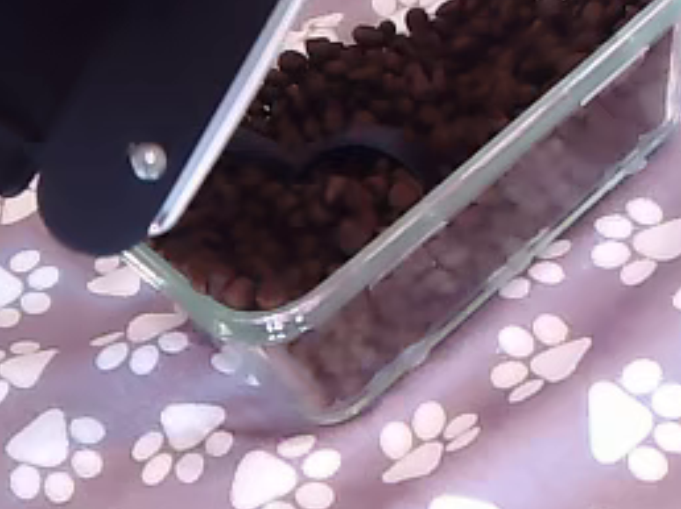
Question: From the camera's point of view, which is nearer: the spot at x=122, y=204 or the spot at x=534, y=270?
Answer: The spot at x=122, y=204

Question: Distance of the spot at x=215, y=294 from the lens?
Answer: 0.334 metres

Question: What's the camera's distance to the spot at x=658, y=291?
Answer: 0.354 metres

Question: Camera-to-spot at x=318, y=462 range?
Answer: 0.351 metres

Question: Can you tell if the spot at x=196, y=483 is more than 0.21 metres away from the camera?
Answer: Yep

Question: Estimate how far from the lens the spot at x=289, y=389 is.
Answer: 0.344 metres

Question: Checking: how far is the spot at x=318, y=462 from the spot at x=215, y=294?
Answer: 0.061 metres

